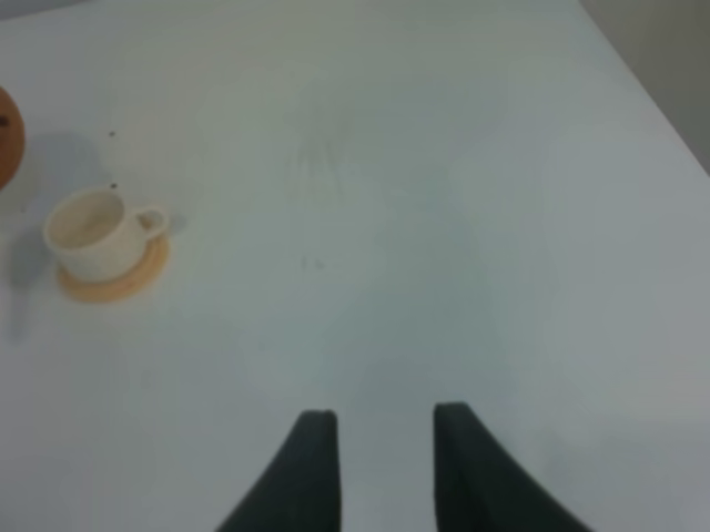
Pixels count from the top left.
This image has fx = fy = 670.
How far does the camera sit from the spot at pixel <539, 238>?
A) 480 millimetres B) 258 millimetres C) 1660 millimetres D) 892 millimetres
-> A
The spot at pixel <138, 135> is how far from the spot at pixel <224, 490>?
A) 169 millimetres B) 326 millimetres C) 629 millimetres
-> B
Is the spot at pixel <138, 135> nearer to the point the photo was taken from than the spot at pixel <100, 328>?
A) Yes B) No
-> B
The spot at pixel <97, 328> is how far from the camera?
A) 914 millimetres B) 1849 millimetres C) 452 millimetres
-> C
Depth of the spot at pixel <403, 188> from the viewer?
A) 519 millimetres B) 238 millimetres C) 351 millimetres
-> A
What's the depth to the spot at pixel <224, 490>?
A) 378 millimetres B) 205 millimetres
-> A
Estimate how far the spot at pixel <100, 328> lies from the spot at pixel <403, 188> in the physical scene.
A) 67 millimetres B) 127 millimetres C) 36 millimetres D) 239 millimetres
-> D
